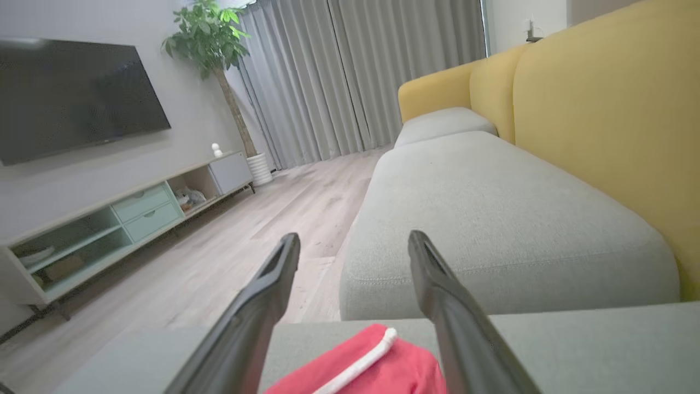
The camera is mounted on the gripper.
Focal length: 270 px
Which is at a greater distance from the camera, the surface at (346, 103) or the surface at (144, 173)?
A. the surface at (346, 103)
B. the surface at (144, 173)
A.
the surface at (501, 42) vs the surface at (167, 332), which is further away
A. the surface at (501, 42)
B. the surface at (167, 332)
A.
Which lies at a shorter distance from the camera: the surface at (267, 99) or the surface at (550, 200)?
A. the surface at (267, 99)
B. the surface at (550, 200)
B.
